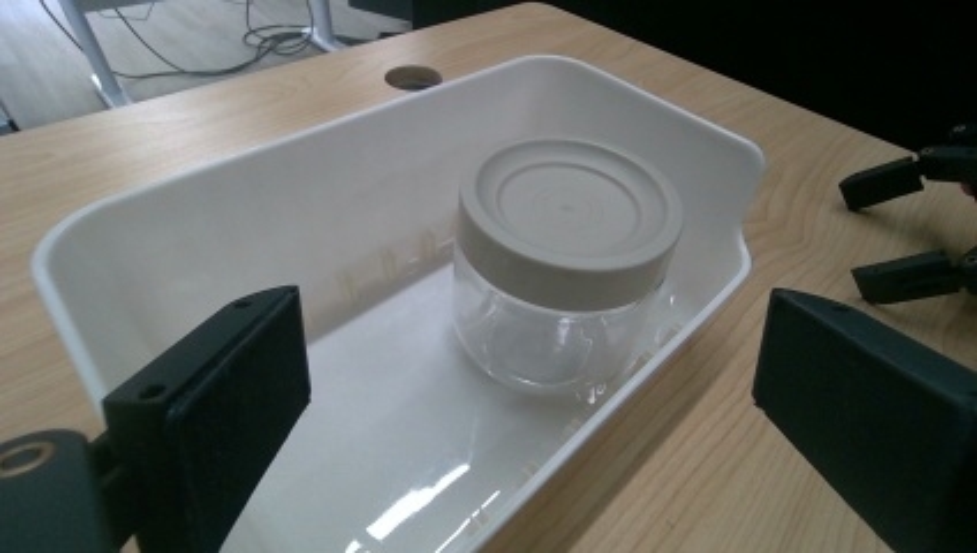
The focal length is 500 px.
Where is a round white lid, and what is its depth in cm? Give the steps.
Pixel: (572, 213)
Edge pixels: (459, 214), (679, 236)
Span in the image = sqrt((679 - 459)**2 + (236 - 214)**2) = 221 px
Physical span ~ 7.2 cm
Depth = focal length * physical span / span in the image = 500 * 7.2 / 221 = 16.3 cm
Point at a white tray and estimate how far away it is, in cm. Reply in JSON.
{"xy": [422, 450], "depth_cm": 20.0}
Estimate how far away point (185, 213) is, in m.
0.170
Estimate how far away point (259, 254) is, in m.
0.198
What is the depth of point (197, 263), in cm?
18.2
